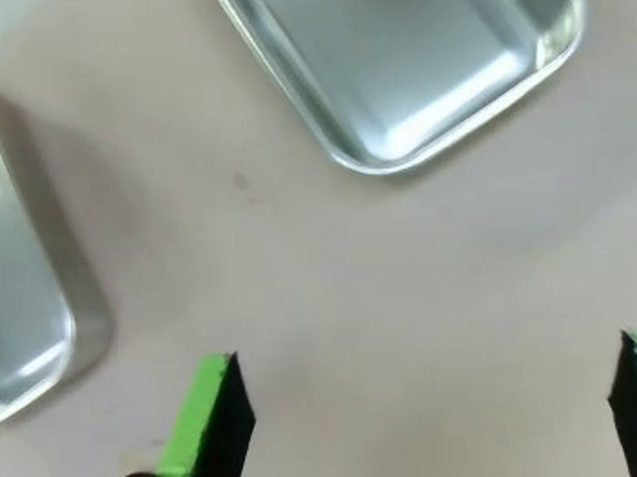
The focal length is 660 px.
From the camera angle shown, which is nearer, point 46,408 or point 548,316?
point 548,316

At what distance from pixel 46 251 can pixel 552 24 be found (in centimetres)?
25.7

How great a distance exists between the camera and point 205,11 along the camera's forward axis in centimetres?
33.7

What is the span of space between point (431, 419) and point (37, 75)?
289 mm

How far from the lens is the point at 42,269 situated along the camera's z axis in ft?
1.14

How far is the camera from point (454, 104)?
30.4 centimetres

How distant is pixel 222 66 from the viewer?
334 millimetres

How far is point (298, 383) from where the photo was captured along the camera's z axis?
317 mm

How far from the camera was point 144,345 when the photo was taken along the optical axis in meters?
0.34

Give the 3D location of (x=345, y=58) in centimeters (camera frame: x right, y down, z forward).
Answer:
(1.3, -8.9, 31.7)

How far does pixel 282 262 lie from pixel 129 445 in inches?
5.14

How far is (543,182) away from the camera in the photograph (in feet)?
0.98

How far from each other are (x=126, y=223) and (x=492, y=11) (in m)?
0.22

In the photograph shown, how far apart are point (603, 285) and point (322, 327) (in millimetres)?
136

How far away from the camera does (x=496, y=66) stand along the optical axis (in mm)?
300

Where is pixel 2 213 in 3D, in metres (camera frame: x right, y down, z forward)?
(-0.184, -0.012, 0.354)

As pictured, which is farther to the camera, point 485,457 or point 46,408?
point 46,408

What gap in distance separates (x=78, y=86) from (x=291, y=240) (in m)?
0.15

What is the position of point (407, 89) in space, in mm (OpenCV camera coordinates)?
(43, -72, 310)

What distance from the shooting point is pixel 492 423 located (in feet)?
0.98

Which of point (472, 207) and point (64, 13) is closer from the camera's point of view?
point (472, 207)
